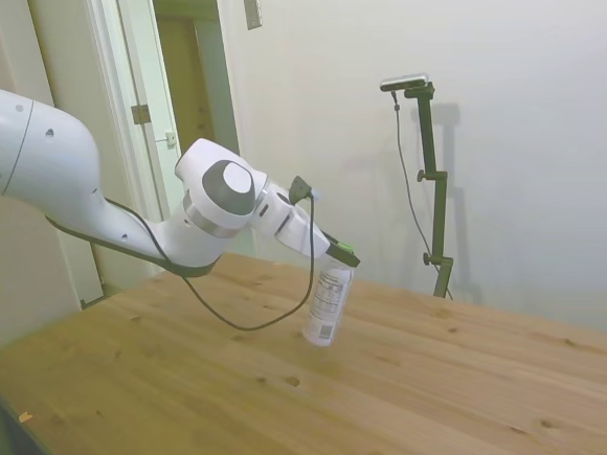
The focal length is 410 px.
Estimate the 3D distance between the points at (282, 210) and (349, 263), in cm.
18.8
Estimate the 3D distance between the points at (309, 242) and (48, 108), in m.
0.38
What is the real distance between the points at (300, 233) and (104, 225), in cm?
27.5
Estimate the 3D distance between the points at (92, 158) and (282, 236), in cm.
29.0
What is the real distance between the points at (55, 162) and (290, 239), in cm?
33.3
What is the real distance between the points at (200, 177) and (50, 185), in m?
0.20
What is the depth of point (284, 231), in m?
0.63
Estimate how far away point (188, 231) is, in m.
0.58
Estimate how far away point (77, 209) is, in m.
0.48
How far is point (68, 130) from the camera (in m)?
0.44
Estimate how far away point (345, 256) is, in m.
0.72
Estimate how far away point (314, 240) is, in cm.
62.6
